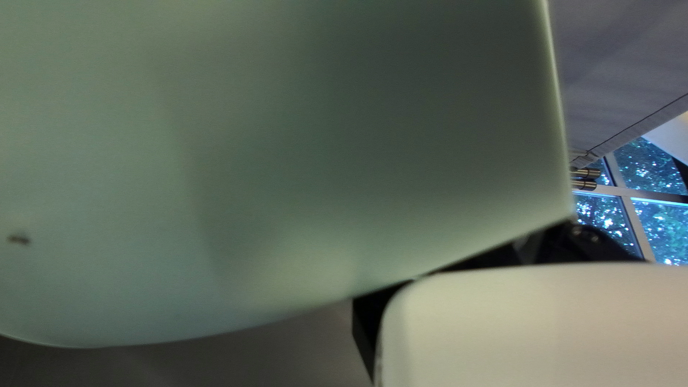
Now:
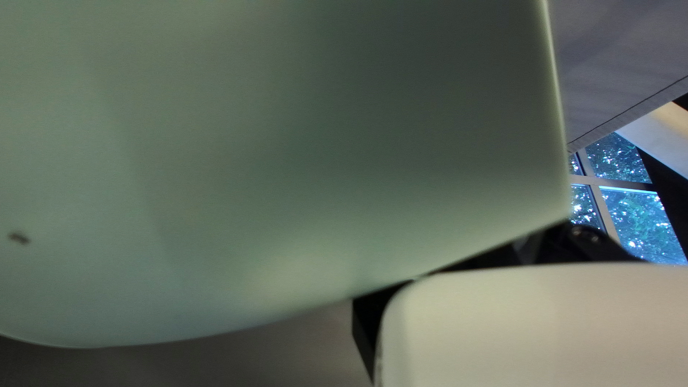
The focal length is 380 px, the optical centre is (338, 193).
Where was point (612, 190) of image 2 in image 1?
[645, 202]
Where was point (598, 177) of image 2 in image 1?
[630, 188]
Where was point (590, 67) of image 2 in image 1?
[617, 62]
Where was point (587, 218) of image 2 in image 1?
[619, 234]
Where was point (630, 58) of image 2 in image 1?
[662, 51]
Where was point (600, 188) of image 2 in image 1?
[632, 200]
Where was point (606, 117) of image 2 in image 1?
[636, 118]
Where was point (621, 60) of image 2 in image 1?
[651, 54]
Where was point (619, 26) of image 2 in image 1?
[649, 16]
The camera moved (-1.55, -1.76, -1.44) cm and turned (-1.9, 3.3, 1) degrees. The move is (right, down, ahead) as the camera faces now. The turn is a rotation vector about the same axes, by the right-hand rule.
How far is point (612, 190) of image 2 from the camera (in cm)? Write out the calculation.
Match in image 1: (645, 202)
Lens distortion: small
With the camera's turn undone = (645, 202) rotated by (1.9, -3.3, -1) degrees = (610, 184)
Parallax in y = 184 - 190 = -6 px, too small to triangulate
Estimated depth ~ 161.2 cm
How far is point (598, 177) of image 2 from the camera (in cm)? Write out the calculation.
Match in image 1: (630, 188)
Lens distortion: small
With the camera's turn undone = (630, 188) rotated by (1.9, -3.3, -1) degrees = (597, 171)
Parallax in y = 171 - 177 = -6 px, too small to triangulate
Estimated depth ~ 159.5 cm
